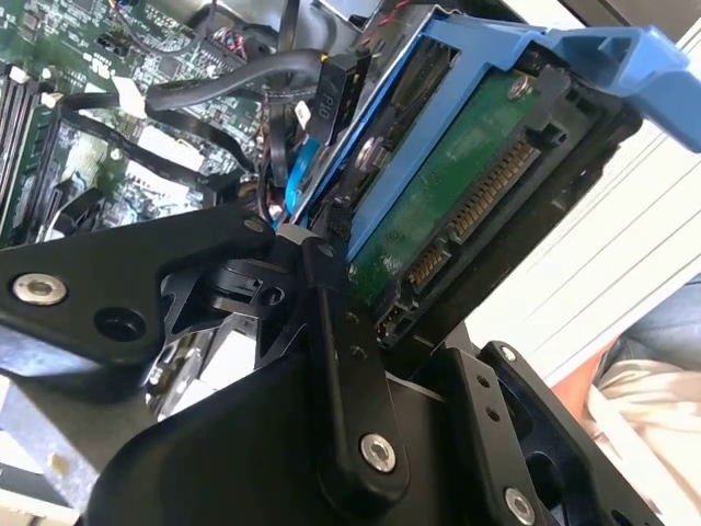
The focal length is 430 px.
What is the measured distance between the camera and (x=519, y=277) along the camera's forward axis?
0.40 metres

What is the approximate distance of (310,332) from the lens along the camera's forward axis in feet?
0.29

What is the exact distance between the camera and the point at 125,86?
19.8 centimetres

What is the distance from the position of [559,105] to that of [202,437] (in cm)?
8.4

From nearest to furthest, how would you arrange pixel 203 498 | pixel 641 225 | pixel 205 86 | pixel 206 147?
pixel 203 498 < pixel 205 86 < pixel 206 147 < pixel 641 225

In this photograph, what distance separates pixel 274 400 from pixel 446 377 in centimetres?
4.4

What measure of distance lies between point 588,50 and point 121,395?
0.10 meters

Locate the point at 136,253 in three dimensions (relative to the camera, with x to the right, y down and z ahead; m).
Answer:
(-0.039, -0.002, 0.079)

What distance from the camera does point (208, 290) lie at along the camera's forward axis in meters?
0.10

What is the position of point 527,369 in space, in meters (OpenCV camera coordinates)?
(0.047, 0.029, 0.114)

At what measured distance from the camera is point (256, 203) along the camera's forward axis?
266 millimetres

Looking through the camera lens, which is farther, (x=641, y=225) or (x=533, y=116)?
(x=641, y=225)

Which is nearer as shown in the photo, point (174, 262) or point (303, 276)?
point (174, 262)

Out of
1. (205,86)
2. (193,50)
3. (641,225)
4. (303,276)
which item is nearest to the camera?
(303,276)

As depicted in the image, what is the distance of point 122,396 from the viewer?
6.5 centimetres

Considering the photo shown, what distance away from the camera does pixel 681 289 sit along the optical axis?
0.64 meters

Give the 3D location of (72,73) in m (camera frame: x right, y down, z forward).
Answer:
(-0.186, -0.127, 0.289)

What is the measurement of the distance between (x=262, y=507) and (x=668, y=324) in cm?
81.3

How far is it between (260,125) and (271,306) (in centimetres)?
23.0

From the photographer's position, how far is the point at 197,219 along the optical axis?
3.85 inches

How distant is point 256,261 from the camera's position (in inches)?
4.04

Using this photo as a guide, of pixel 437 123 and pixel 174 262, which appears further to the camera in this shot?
pixel 437 123

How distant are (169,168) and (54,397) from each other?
10.4 centimetres
